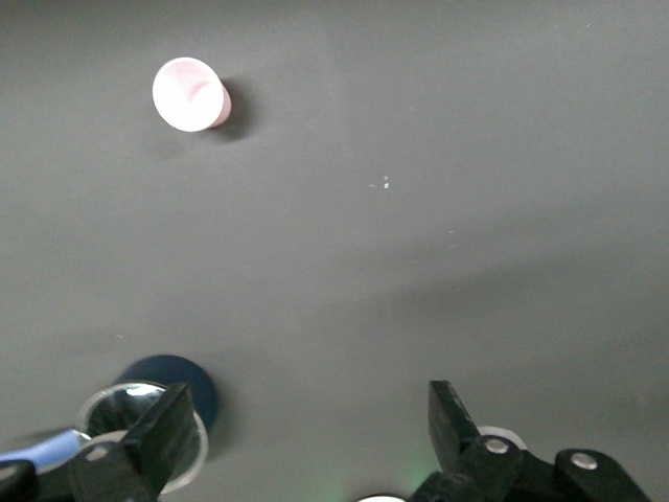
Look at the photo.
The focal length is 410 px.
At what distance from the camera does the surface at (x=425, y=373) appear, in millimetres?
Approximately 616 millimetres.

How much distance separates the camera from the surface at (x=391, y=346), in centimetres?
Approximately 60.5 centimetres.

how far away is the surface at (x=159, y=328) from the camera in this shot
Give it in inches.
Approximately 23.4 inches.

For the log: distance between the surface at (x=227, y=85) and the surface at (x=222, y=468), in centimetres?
Approximately 58.2 centimetres.

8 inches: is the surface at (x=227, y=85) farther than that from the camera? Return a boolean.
True

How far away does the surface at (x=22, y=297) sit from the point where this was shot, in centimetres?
Approximately 57.9 centimetres.

